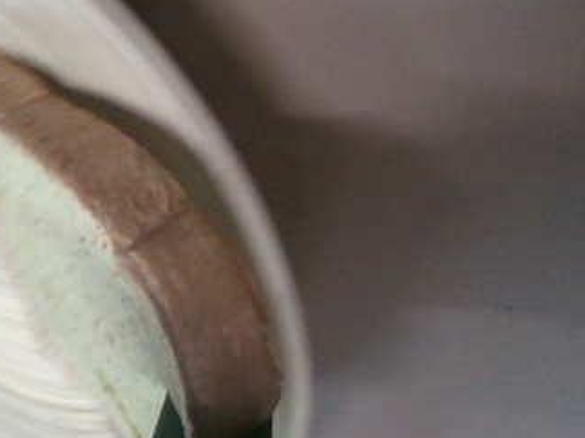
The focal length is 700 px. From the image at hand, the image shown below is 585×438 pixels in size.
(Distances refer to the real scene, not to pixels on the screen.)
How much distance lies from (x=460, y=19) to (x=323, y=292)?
0.100 m

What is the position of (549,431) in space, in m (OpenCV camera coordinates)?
(0.078, 0.065, 0.220)

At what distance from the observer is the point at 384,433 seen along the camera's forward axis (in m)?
0.252

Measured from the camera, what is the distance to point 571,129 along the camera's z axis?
0.541 ft

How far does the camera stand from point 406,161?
188 mm

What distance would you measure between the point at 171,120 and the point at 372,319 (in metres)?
0.090

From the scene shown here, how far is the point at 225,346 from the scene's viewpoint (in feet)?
0.442

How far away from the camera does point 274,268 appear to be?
213 mm

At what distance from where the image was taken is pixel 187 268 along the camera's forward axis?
0.135 metres

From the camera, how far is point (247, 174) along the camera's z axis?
0.696ft

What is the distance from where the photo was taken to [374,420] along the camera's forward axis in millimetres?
251

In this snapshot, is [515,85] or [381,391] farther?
[381,391]

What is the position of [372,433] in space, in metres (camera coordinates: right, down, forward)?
(0.028, 0.076, 0.255)

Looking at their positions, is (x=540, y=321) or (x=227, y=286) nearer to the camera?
(x=227, y=286)

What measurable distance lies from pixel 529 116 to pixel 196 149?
88 mm

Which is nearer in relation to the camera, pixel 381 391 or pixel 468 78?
pixel 468 78

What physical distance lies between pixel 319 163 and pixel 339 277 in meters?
0.040

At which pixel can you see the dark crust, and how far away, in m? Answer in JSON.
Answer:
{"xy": [212, 314], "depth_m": 0.135}
